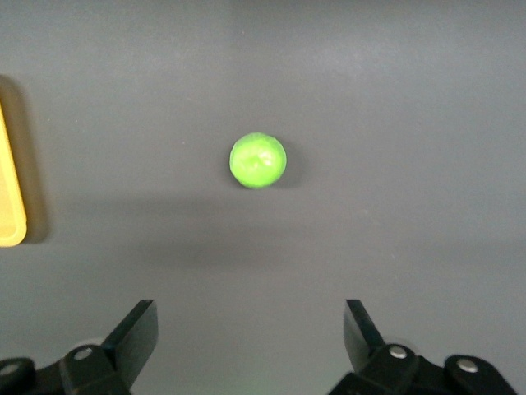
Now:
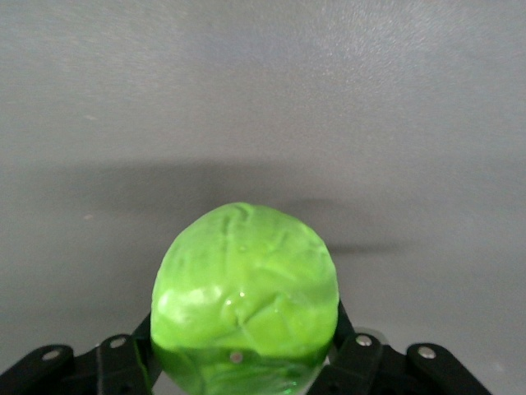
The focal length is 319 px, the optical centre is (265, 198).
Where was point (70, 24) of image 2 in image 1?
[182, 65]
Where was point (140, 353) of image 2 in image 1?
on the gripper
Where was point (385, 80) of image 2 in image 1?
[304, 86]
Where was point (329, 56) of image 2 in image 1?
[283, 77]
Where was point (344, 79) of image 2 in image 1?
[289, 86]
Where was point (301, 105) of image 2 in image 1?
[272, 96]
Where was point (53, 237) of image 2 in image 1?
[167, 154]
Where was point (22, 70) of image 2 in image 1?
[161, 82]
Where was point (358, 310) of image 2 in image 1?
[299, 185]
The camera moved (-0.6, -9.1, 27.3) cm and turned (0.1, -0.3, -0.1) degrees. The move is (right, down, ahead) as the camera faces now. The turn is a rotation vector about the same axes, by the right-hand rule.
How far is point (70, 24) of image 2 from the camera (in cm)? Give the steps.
Match in image 1: (182, 65)
Lens distortion: small
Corrected for the turn = (182, 65) rotated by (-0.1, 0.3, 0.1) degrees = (184, 66)
Disparity in x = 184 - 70 = 114 px
Pixels from centre = 184 - 265 = -81 px
Depth = (focal length · move right - pixels from centre · move ahead) / disparity = (319 · (-0.6) - (-81) · 27.3) / 114 = (-191.4 - (-2211.3)) / 114 = 2019.9 / 114 = 17.7 cm
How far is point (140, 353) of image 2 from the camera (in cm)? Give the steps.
Match in image 1: it moves with the camera, so can't triangulate
Estimated depth ≈ 11.0 cm
